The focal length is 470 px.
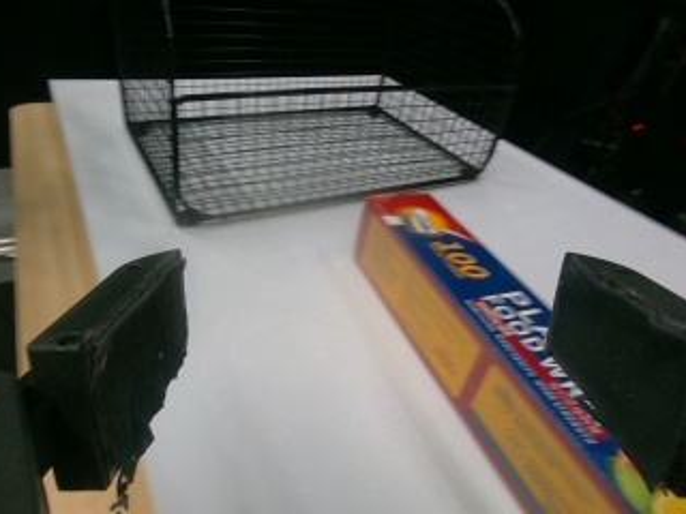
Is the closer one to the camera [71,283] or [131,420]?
[131,420]

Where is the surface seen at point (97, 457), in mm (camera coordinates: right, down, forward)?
(-34, 28, 62)

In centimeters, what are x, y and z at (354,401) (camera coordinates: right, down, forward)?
(0.6, 7.6, 24.5)

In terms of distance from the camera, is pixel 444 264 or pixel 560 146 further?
pixel 560 146

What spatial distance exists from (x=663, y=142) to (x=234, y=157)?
1793 millimetres

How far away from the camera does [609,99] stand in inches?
67.99

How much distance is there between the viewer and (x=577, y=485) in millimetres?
184

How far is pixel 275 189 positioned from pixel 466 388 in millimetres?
245

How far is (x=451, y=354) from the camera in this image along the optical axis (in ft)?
0.82

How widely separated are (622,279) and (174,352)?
79 mm

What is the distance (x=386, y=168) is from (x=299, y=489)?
0.34 meters

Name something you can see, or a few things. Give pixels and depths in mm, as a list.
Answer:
- red box (491, 365): 221 mm

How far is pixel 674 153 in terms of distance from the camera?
1.69 metres

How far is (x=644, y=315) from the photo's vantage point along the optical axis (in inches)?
2.86

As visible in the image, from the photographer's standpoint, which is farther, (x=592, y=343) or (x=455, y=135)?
(x=455, y=135)

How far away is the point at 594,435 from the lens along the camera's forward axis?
18.6 cm

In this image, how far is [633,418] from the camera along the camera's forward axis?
0.07 meters

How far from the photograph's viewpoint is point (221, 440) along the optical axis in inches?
8.45
